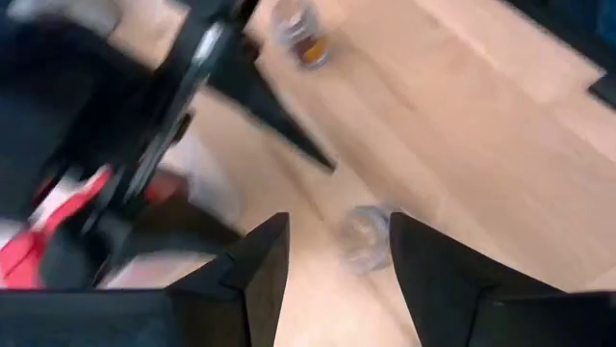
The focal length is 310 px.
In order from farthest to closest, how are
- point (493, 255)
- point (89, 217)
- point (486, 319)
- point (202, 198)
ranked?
point (202, 198), point (493, 255), point (89, 217), point (486, 319)

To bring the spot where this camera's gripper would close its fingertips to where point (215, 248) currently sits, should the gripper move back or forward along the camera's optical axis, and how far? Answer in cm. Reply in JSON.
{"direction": "forward", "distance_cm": 5.6}

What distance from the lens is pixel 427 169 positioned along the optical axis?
0.807 feet

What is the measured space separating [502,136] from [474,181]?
4.1 centimetres

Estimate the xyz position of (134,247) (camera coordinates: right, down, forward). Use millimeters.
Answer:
(-85, 34, 149)

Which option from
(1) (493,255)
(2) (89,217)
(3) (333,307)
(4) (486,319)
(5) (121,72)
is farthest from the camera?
(3) (333,307)

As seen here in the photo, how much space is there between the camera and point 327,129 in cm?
27.8

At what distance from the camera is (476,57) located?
0.254 m

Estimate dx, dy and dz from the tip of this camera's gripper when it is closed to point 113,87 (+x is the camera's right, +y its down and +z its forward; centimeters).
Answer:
(-8.9, -5.5, 1.4)

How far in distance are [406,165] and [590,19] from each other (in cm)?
17.6

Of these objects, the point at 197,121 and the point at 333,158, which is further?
the point at 197,121

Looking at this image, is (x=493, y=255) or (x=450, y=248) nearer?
(x=450, y=248)

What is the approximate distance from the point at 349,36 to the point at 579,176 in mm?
215

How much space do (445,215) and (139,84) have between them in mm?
214

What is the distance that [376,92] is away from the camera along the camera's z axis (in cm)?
27.3

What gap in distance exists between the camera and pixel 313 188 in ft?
0.886

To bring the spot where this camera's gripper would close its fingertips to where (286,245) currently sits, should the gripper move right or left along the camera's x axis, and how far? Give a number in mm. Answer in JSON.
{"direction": "left", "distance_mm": 17}

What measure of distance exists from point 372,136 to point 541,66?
0.138m

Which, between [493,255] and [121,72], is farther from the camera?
[493,255]

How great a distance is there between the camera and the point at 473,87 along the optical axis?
0.819 feet

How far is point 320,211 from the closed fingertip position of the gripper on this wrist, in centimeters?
15.4

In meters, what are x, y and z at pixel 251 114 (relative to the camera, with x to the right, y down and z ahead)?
(-0.027, -0.028, 0.141)

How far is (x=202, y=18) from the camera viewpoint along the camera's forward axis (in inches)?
4.81

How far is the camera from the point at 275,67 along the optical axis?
31.0 centimetres

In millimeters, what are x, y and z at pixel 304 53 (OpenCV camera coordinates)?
(-5, -109, 276)

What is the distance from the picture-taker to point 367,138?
0.266 m

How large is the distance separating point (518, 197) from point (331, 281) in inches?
5.98
